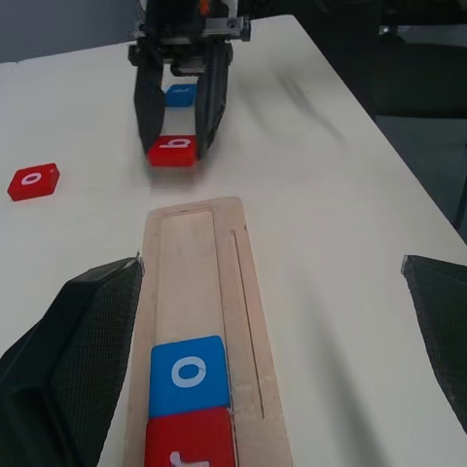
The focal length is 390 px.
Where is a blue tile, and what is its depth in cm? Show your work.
Pixel: (188, 369)
Edges: (150, 381), (225, 370)
Size in pixels = √((225 - 150)² + (381 - 370)²) = 76 px
Physical size ≈ 3.0 cm
Depth = focal length × physical size / size in pixels = 390 × 3.0 / 76 = 15.4 cm
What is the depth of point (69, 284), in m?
0.08
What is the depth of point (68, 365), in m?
0.06
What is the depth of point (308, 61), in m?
0.40
